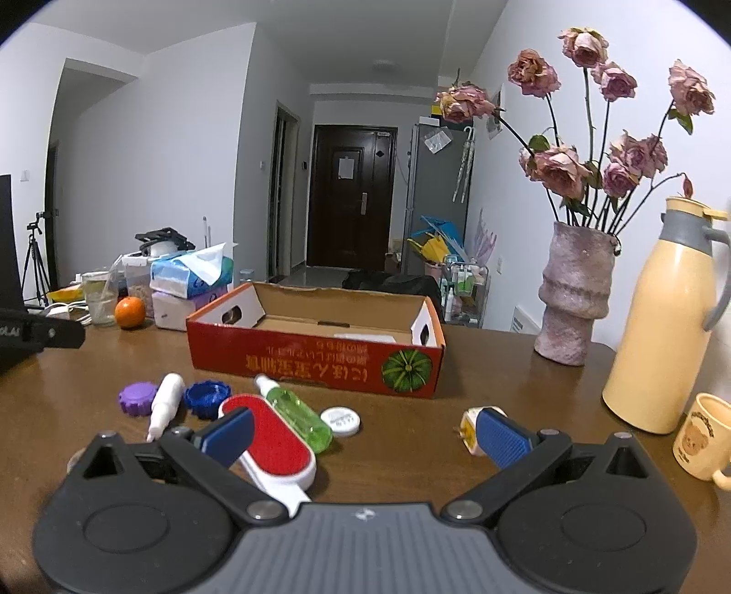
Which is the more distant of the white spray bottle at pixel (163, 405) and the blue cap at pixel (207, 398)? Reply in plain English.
Comparing the blue cap at pixel (207, 398) and the white spray bottle at pixel (163, 405), the more distant object is the blue cap.

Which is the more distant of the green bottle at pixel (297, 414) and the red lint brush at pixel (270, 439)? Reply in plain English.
Comparing the red lint brush at pixel (270, 439) and the green bottle at pixel (297, 414), the more distant object is the green bottle.

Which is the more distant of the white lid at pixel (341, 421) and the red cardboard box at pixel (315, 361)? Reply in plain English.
Comparing the red cardboard box at pixel (315, 361) and the white lid at pixel (341, 421), the more distant object is the red cardboard box.

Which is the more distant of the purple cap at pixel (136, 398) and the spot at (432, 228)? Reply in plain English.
Comparing the spot at (432, 228) and the purple cap at pixel (136, 398), the more distant object is the spot at (432, 228).

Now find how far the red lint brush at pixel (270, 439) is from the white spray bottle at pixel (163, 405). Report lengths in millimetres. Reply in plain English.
Going straight from the white spray bottle at pixel (163, 405) to the red lint brush at pixel (270, 439) covers 133 millimetres.

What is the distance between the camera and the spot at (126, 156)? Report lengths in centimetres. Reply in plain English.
In camera coordinates, the spot at (126, 156) has a depth of 243 centimetres.

